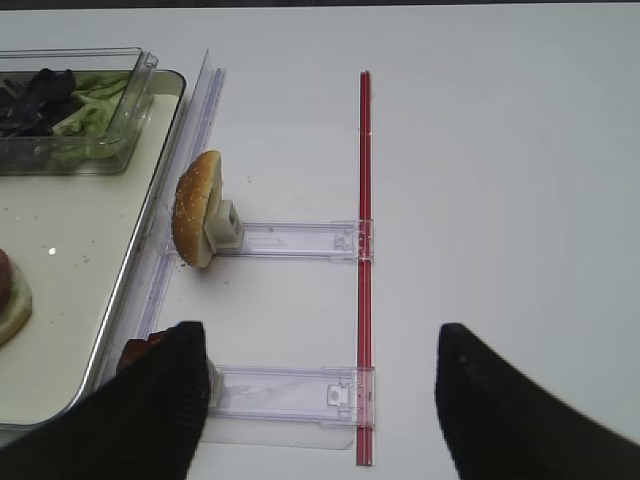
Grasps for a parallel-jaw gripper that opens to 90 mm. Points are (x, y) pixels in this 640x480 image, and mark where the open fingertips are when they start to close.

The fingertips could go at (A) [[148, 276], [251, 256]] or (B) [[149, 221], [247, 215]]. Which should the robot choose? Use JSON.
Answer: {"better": "B", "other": "misses"}

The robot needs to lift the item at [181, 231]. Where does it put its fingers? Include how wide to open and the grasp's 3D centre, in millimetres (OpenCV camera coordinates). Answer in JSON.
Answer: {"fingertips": [[152, 213], [247, 201]], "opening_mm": 71, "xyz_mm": [-92, -13, 370]}

